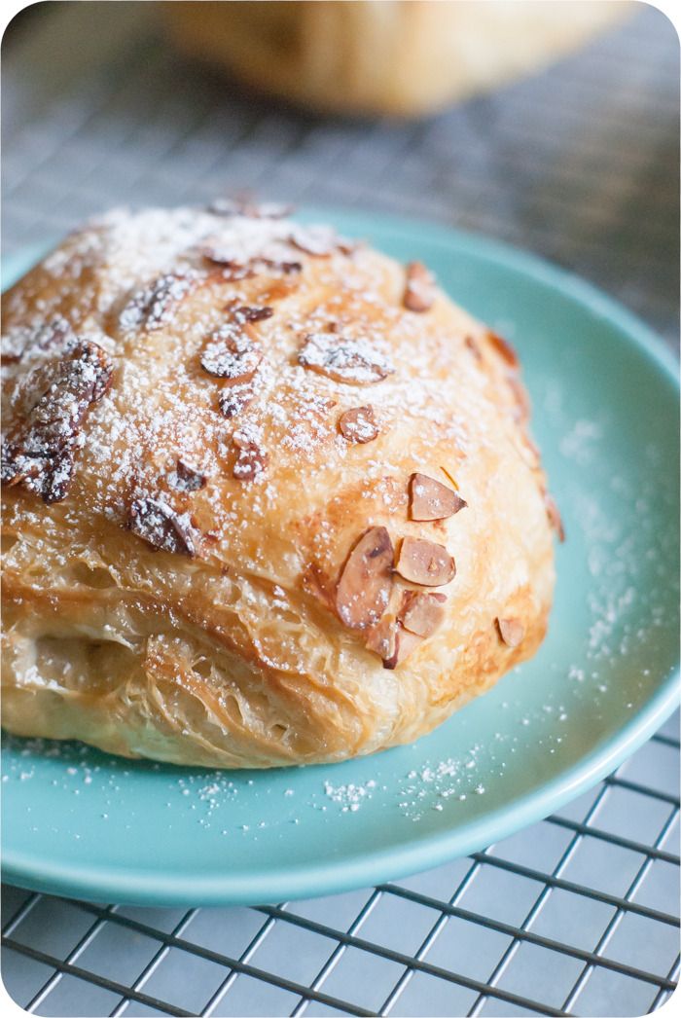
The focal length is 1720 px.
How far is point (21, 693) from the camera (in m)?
0.289
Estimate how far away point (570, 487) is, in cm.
35.0
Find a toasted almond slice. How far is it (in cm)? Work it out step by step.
Location: (367, 579)
Edge pixels: (353, 628), (379, 527)
Apparent size = √((379 − 353)² + (628 − 527)²) = 104 px
Real size ≈ 1.7 cm
Distance = focal length × real size ÷ apparent size = 1720 × 1.7 ÷ 104 = 28.1 cm
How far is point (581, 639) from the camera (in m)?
0.318
